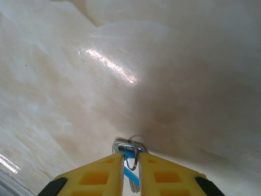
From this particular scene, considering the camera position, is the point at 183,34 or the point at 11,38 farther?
the point at 11,38

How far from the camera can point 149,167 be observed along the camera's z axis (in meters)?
0.071

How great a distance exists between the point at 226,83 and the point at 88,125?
8.5 centimetres

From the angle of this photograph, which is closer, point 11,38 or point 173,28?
point 173,28

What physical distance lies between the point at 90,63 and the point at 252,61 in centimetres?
7.1

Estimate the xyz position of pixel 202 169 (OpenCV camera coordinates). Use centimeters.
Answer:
(4.1, 4.0, 9.0)

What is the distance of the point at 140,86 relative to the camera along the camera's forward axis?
0.263ft

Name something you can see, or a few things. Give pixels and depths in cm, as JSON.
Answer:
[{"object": "table", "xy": [171, 73], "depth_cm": 7.1}]

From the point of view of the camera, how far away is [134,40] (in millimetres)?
70

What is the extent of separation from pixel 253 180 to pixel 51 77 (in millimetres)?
128

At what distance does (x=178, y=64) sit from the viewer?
0.068m

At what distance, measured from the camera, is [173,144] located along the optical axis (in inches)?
3.53

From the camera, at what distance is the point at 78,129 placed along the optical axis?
0.382 feet

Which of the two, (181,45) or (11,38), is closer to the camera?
(181,45)

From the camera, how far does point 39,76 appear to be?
0.106 m

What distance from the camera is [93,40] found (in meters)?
0.078

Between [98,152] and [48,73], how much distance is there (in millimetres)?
66

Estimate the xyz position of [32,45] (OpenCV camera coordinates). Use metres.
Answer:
(-0.059, -0.032, 0.095)
